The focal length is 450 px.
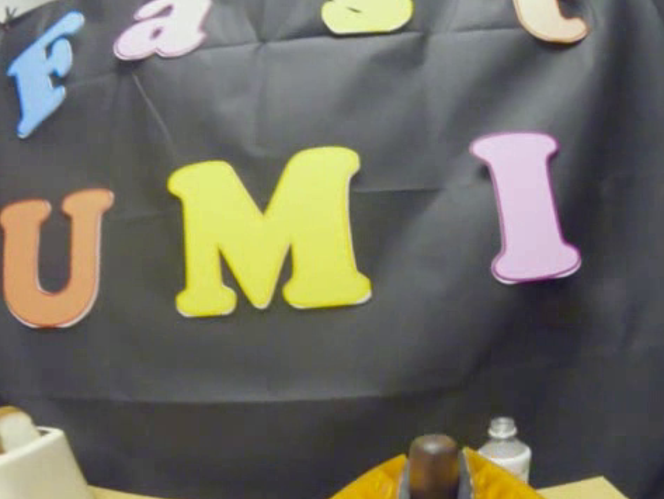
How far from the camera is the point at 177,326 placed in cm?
78.4

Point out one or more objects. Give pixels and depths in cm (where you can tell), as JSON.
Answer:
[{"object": "small bottle", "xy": [507, 446], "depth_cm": 42.5}, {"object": "spoon", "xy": [433, 494], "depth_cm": 11.0}, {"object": "toaster", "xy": [18, 477]}]

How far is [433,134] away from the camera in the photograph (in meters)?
0.80

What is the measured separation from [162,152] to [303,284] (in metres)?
0.41

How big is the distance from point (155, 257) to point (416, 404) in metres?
0.56

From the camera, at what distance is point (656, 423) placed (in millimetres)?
652

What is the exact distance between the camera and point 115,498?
633mm

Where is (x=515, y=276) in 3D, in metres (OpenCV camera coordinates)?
(0.317, 0.052, 0.738)

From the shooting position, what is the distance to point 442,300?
2.458ft

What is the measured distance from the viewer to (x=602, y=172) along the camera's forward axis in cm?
74.3

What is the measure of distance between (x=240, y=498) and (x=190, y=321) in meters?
0.39

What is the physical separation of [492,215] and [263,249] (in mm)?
407

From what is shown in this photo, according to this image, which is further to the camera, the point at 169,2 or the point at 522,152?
the point at 169,2

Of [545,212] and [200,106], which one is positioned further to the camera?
[200,106]

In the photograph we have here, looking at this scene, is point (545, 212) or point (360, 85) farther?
point (360, 85)

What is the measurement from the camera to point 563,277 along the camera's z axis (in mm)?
736

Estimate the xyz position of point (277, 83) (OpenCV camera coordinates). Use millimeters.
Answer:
(-122, -369, 830)

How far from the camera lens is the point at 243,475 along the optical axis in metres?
0.73
